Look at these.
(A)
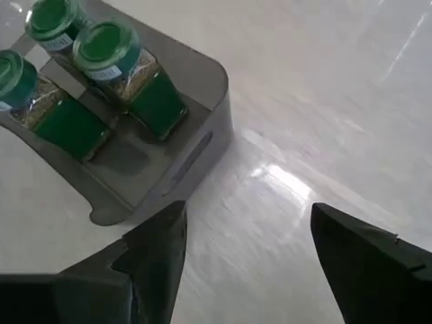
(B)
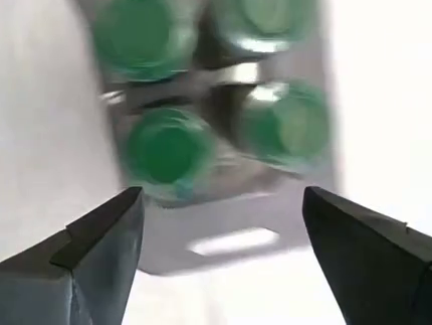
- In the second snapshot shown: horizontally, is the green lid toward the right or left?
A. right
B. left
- A
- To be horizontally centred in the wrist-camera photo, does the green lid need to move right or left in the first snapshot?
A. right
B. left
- A
